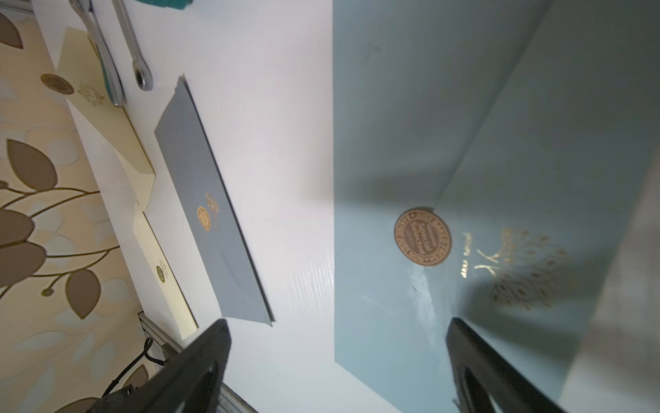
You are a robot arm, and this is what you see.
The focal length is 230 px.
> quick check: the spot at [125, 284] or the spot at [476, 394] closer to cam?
The spot at [476, 394]
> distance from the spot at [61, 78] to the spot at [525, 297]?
47.3 centimetres
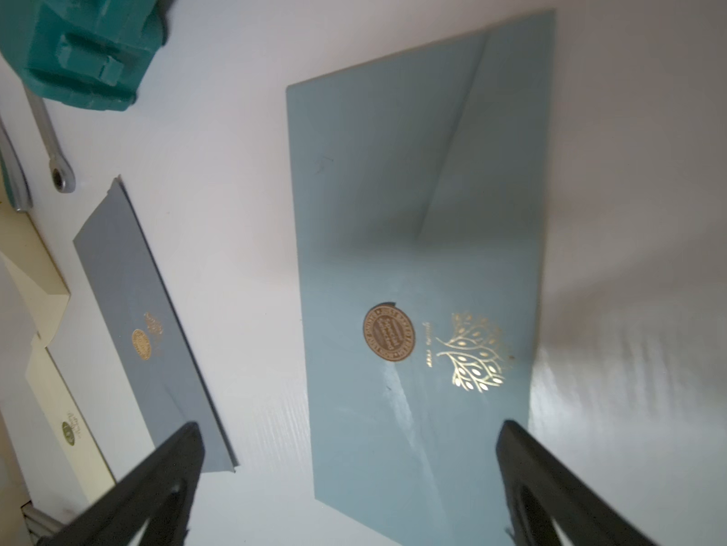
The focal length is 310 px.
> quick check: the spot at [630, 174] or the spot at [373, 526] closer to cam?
The spot at [630, 174]
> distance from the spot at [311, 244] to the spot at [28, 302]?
42.5 centimetres
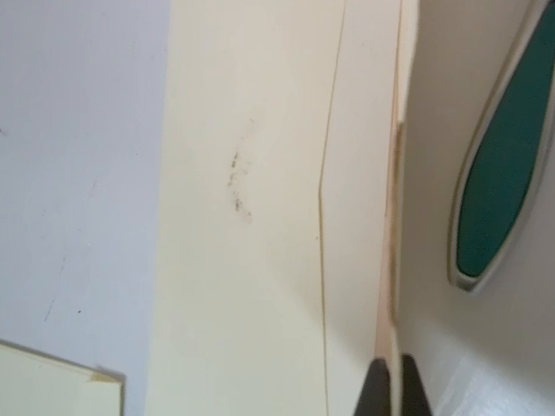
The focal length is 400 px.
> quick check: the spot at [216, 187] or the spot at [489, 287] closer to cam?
The spot at [489, 287]
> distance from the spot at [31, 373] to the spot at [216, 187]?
14.2 centimetres
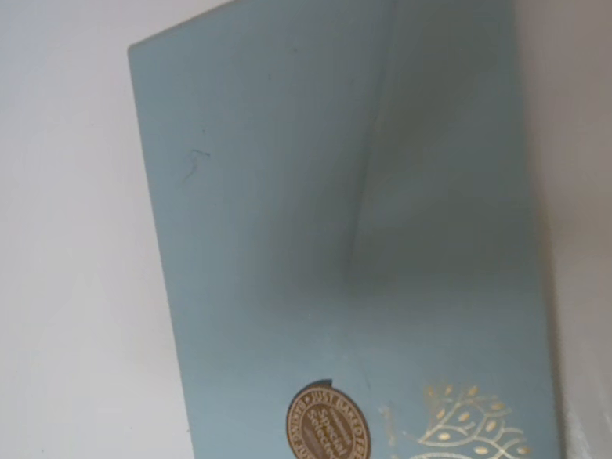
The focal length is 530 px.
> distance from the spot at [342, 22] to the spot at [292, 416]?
9.9 centimetres
